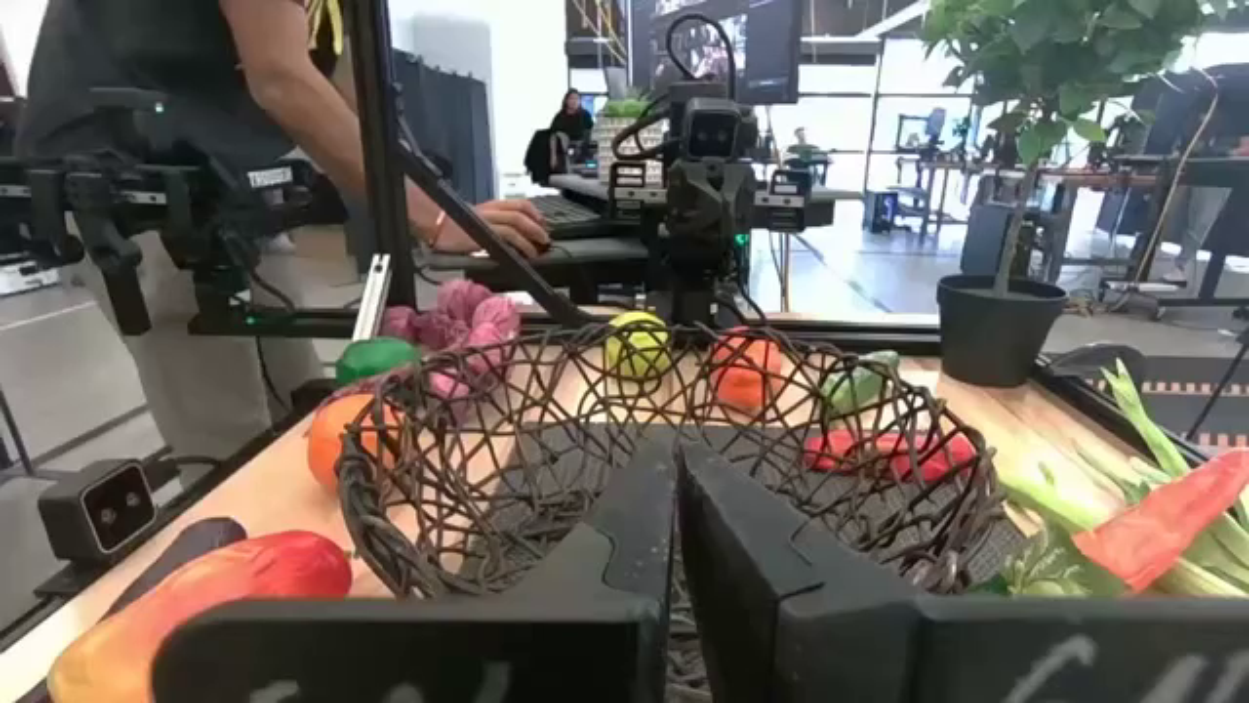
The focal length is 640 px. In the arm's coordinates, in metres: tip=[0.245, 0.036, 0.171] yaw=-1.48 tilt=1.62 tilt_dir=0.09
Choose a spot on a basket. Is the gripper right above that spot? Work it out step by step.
Basket: pixel (522, 416)
Going straight down, the gripper lands: below the picture
Offset right in the picture ≈ -0.079 m
Offset up in the picture ≈ 0.324 m
Picture right, in the arm's axes = (cos(yaw), sin(yaw)) = (cos(-1.48), sin(-1.48)) = (0.091, -0.996)
Picture up, in the arm's axes = (-sin(yaw), cos(yaw)) = (0.996, 0.091)
Move = offset right × picture right + offset up × picture up = -0.079 × (0.091, -0.996) + 0.324 × (0.996, 0.091) = (0.316, 0.108) m
Target = tip + move = (0.245, 0.036) + (0.316, 0.108) = (0.561, 0.144) m
Length of the move = √(0.316² + 0.108²) = 0.334 m
Lined up (within 0.02 m)? 0.334 ≥ 0.02, so no
